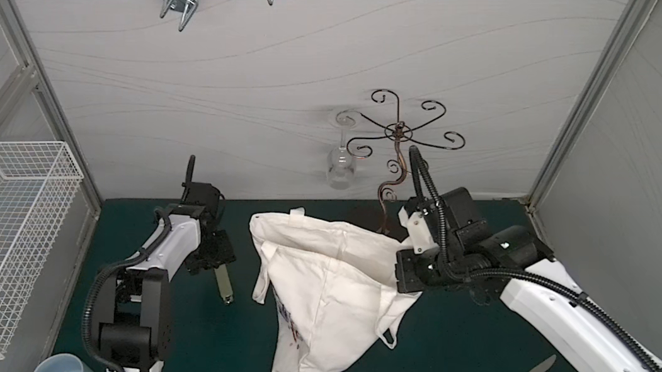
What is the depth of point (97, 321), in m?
0.605
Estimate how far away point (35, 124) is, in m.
1.003
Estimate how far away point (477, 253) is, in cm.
54.1
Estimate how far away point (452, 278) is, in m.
0.623
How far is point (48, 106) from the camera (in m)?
1.007
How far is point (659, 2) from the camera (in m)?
0.853
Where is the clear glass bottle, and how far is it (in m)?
(341, 173), 1.027 m
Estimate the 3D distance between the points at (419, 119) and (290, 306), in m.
0.474
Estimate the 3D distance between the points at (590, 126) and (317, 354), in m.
0.823
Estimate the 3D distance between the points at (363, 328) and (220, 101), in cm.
62.5
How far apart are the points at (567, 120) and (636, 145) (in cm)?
20.3
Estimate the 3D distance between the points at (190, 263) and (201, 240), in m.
0.184
